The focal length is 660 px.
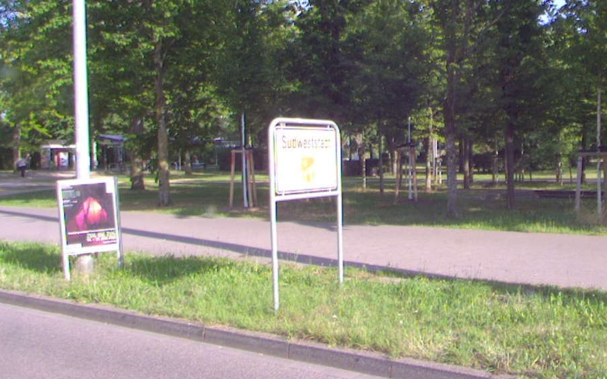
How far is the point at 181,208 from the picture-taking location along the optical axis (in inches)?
700

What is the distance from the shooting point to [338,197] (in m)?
6.78

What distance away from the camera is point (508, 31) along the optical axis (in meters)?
16.0

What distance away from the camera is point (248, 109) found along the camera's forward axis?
19.4 meters

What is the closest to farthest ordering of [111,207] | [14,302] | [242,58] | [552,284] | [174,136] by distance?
[552,284] → [14,302] → [111,207] → [242,58] → [174,136]

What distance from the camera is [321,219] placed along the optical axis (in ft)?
43.7

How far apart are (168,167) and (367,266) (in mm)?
11762

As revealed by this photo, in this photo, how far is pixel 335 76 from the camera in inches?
556

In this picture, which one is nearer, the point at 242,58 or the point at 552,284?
the point at 552,284

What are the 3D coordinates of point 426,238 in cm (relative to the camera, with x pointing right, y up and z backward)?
(190, -74, -1004)

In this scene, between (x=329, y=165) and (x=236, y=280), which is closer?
(x=329, y=165)

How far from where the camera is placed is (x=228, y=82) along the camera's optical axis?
16.8 metres

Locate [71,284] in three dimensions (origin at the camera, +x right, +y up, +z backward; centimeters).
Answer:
(-267, -106, -834)

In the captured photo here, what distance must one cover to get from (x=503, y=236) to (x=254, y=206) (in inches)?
333

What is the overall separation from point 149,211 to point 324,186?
1123 cm

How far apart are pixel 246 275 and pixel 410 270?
1.90m

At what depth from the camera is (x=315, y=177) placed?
663 cm

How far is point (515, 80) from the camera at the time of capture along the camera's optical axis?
15.3 meters

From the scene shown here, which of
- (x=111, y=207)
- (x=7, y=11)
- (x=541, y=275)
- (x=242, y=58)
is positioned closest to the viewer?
(x=541, y=275)

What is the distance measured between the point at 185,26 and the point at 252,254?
10.1m

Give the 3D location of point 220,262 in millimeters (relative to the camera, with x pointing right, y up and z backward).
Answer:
(-1036, -896, -8833)

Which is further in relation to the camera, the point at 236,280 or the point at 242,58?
the point at 242,58

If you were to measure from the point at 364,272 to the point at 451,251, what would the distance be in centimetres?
188
